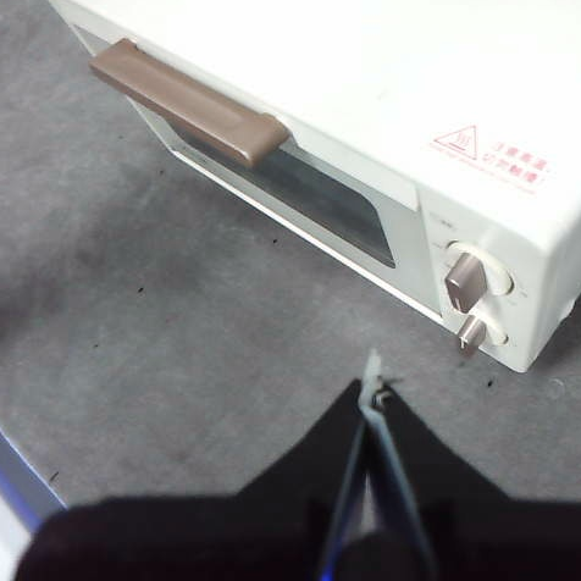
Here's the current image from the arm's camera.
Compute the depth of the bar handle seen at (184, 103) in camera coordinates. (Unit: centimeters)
Around 28.6 cm.
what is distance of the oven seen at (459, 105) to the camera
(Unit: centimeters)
Around 24.4 cm.
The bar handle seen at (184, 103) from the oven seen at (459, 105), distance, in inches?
Around 5.6 in.
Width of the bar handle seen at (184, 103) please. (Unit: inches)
Around 1.0 in.
